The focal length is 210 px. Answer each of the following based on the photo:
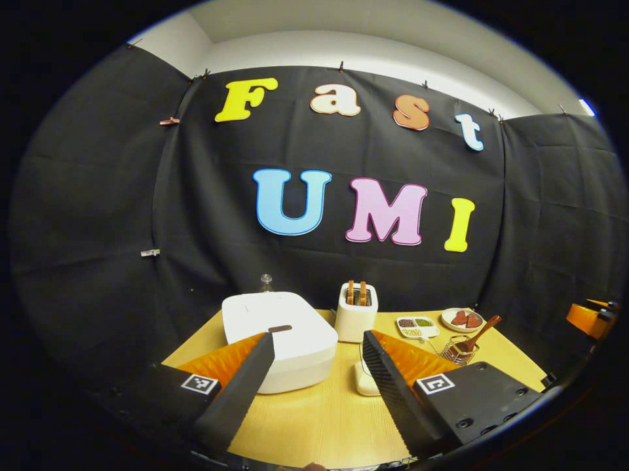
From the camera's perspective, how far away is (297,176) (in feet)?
2.783

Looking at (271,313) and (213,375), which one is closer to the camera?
(213,375)

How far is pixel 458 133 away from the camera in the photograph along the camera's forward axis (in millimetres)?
772

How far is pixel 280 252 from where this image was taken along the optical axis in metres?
0.880

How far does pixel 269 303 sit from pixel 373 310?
309 millimetres

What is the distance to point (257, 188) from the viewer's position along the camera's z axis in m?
0.849

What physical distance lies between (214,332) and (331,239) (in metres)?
0.617

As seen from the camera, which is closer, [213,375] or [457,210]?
[213,375]

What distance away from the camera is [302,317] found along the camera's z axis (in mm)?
482

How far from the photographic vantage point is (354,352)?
0.538 meters

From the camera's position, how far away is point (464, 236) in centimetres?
81.5

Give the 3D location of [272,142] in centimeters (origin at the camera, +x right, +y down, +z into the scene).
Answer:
(-17.9, -45.9, 81.3)

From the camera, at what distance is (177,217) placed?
82.3cm

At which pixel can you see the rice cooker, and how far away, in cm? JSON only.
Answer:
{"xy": [287, 336], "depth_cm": 35.2}

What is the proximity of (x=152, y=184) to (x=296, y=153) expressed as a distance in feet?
2.254

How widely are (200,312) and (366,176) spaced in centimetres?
108.8

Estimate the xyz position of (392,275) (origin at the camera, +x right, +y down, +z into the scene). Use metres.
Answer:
(0.348, 0.202, 0.869)
